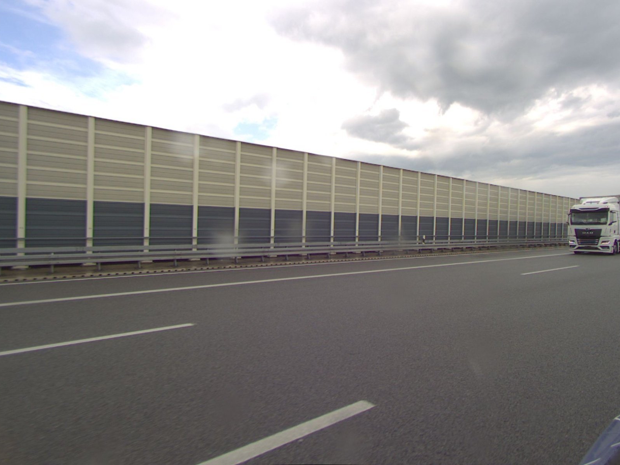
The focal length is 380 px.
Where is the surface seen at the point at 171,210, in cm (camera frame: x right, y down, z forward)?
(-583, -90, 1636)

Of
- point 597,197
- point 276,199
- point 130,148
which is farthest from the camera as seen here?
point 597,197

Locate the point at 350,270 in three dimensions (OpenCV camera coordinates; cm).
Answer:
(150, 136, 1429)

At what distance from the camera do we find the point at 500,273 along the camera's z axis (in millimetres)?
13524

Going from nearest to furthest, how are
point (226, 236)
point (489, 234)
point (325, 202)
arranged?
point (226, 236), point (325, 202), point (489, 234)

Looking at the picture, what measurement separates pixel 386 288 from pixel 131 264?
1056 cm

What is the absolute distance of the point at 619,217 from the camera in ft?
81.6

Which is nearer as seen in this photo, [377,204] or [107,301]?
[107,301]

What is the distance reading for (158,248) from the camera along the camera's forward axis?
14.9 meters

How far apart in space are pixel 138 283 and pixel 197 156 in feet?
24.3

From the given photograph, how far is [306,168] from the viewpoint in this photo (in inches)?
807

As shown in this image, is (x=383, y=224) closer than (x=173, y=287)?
No

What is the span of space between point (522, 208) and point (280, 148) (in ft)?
91.9

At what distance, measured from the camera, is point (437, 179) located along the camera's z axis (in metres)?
27.8

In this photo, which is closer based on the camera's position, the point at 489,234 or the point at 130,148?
the point at 130,148

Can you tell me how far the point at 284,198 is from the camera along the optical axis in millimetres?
19789

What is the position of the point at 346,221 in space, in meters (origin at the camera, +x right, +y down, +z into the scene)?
(2.16, -0.64, 22.54)

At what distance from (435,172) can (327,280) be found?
19.2 metres

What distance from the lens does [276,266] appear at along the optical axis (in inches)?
619

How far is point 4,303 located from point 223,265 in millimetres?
8318

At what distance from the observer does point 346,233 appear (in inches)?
889

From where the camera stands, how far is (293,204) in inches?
793

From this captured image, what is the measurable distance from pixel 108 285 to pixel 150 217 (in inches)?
230
